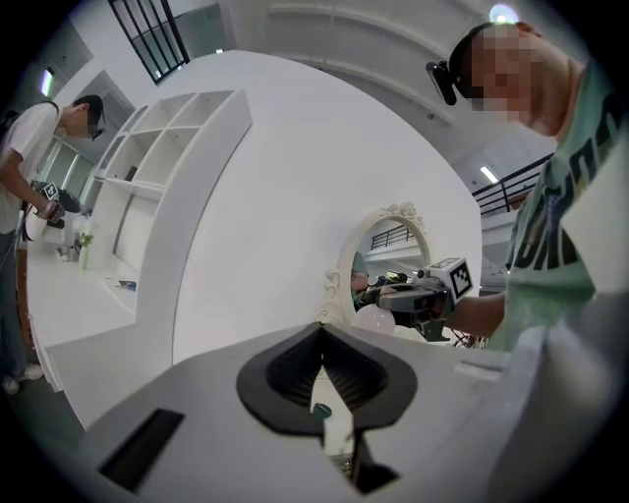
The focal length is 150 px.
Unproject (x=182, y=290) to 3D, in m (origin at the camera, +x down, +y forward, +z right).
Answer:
(0.198, 0.583, -0.668)

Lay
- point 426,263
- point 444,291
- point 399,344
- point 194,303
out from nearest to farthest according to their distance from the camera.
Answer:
point 399,344
point 444,291
point 194,303
point 426,263

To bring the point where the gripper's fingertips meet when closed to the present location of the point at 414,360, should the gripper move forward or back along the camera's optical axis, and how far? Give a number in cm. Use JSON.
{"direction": "back", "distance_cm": 5.7}

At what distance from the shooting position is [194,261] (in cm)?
60.7

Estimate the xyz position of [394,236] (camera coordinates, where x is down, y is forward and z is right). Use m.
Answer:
(-0.080, 0.758, 0.433)

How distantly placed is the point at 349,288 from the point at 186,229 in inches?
30.93

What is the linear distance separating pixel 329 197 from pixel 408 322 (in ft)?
2.07

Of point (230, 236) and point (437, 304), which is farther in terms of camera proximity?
point (230, 236)

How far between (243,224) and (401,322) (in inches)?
27.73

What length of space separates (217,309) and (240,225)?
1.366 feet

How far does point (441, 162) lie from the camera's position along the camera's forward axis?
2.889 feet

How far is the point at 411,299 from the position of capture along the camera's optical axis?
23.0 centimetres

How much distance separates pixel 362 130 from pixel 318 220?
73.0 cm

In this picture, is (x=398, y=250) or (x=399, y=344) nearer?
(x=399, y=344)

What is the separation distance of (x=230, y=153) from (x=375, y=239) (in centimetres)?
91.8

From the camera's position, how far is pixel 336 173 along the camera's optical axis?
0.74 metres

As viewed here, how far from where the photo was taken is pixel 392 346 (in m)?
0.07

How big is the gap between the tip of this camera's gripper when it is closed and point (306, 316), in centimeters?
58.9

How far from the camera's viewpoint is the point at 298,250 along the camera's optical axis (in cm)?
67.2

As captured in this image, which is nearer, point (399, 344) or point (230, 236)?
point (399, 344)

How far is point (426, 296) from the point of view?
0.748ft

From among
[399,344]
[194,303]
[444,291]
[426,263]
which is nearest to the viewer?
[399,344]

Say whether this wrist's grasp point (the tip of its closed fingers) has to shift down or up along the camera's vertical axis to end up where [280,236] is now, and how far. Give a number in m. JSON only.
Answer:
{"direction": "up", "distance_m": 0.121}

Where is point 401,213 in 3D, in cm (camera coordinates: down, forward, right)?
(-19.2, 69.2, 44.1)

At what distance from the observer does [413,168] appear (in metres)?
0.82

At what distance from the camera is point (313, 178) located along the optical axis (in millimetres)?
719

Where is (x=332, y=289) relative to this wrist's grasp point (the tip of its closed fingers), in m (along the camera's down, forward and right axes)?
(0.114, 0.520, 0.065)
